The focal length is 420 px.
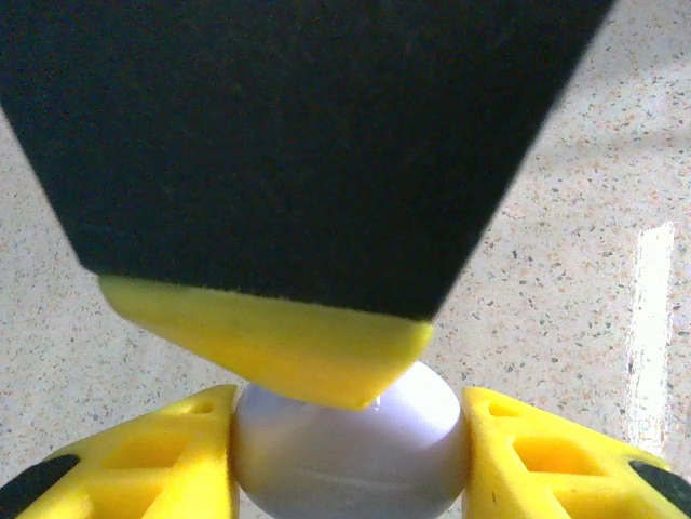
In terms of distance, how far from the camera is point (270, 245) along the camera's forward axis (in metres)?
0.038

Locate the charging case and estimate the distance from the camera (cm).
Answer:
(356, 470), 7.0 cm

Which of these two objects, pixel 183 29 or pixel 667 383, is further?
pixel 667 383

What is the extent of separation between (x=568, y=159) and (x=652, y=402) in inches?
5.76

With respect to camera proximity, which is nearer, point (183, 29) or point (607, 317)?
point (183, 29)

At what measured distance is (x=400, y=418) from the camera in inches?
2.77

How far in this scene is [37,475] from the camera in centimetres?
5.8

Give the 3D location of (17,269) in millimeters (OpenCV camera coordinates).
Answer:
(-274, 9, 348)

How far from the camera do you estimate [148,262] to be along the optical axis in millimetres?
42

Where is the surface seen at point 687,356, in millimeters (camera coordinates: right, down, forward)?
(180, 51, 219)

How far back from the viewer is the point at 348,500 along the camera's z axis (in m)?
0.071

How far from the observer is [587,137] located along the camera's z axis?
26.4 centimetres

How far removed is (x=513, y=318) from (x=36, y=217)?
0.389 m

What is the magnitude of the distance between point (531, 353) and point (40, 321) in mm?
357

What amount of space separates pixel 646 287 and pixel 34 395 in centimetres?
41.7

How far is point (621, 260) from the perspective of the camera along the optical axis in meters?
0.240

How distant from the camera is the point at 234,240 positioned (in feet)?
0.127

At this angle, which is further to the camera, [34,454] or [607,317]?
[34,454]
